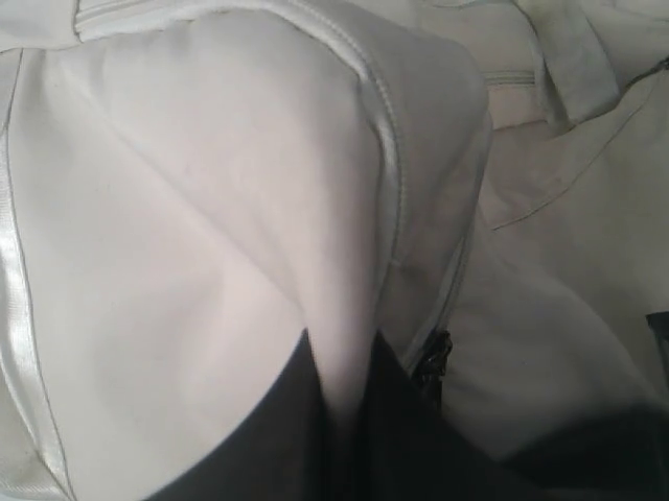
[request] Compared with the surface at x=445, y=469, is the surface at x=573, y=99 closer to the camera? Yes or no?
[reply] no
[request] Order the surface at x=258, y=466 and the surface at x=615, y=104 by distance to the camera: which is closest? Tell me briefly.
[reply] The surface at x=258, y=466 is closer.
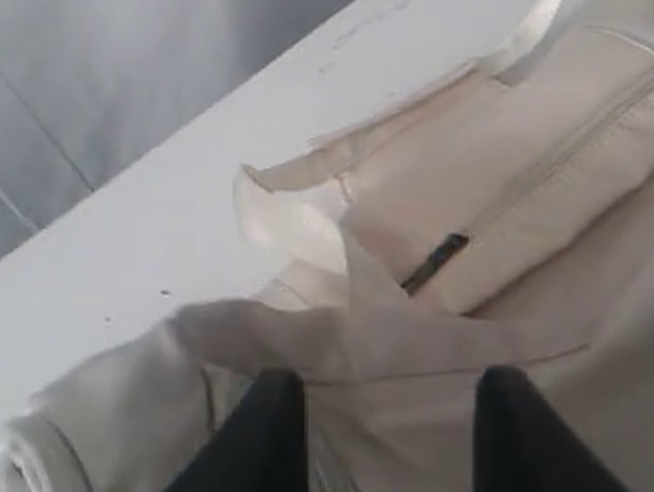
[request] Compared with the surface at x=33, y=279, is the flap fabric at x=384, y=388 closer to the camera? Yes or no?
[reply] yes
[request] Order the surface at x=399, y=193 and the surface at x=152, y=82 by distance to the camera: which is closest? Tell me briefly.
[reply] The surface at x=399, y=193 is closer.
